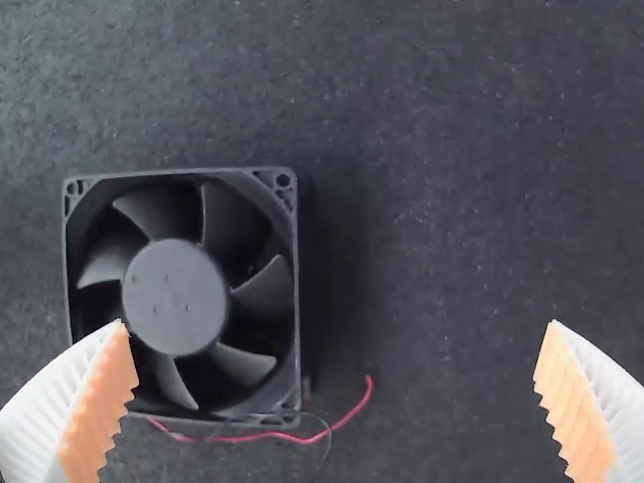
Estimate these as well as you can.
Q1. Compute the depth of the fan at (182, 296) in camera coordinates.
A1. 7.4 in

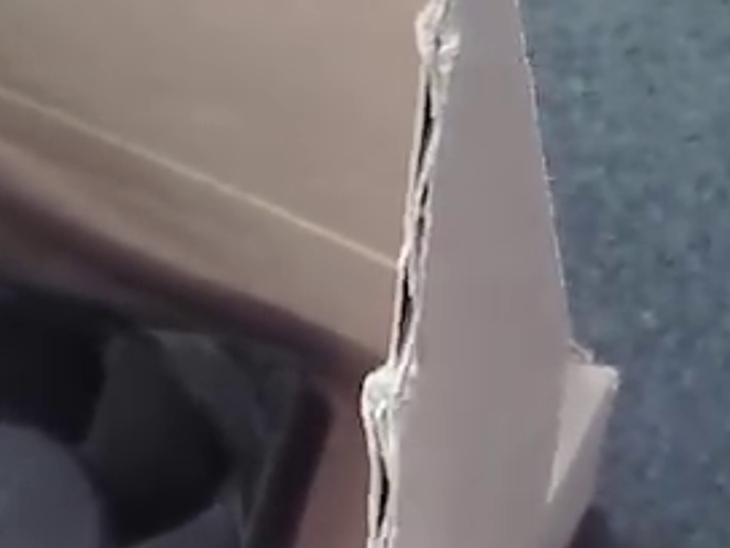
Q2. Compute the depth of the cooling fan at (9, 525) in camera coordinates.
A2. 9.8 in

